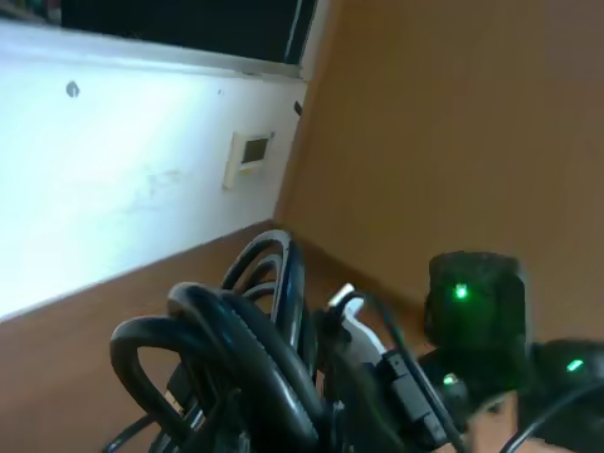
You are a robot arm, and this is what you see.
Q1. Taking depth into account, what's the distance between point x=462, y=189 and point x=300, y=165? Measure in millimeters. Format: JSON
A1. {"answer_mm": 406}

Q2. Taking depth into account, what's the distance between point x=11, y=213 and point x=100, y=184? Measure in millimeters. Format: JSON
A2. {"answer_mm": 125}

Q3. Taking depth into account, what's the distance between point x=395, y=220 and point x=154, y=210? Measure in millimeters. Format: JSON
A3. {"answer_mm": 528}

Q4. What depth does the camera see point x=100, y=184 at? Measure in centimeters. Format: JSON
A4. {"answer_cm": 61.8}

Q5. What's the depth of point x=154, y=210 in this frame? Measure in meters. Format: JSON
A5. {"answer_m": 0.741}

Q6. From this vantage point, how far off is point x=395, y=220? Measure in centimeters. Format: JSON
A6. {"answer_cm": 94.8}

